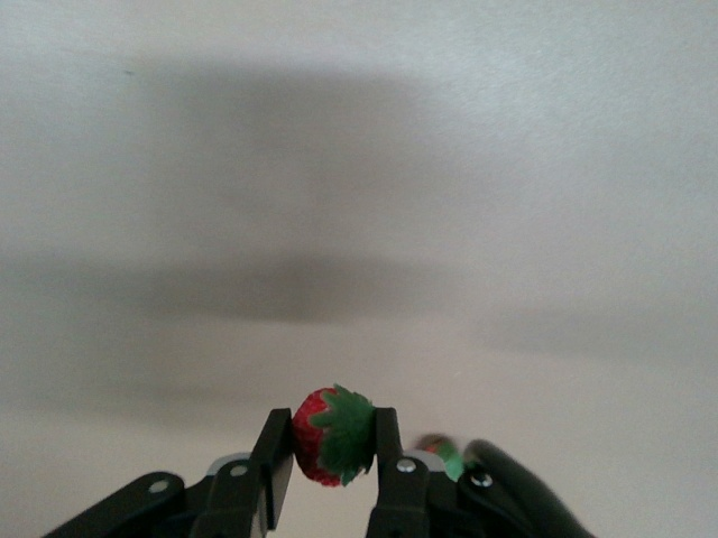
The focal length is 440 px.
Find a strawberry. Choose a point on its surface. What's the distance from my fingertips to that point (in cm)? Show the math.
Where the fingertips would meet: pixel (333, 428), depth ≈ 16.4 cm
Strawberry: pixel (332, 425), depth ≈ 14.5 cm
Ahead = object depth - fingertip depth = 14.5 - 16.4 = -1.9 cm
Right of the fingertips ≈ 0.1 cm
Down from the fingertips ≈ -0.8 cm
Distance = sqrt(ahead^2 + right^2 + down^2) = sqrt((-1.9)^2 + 0.1^2 + (-0.8)^2) = 2.1 cm
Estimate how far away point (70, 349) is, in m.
0.293
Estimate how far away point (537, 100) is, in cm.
21.7
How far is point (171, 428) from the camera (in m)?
0.315
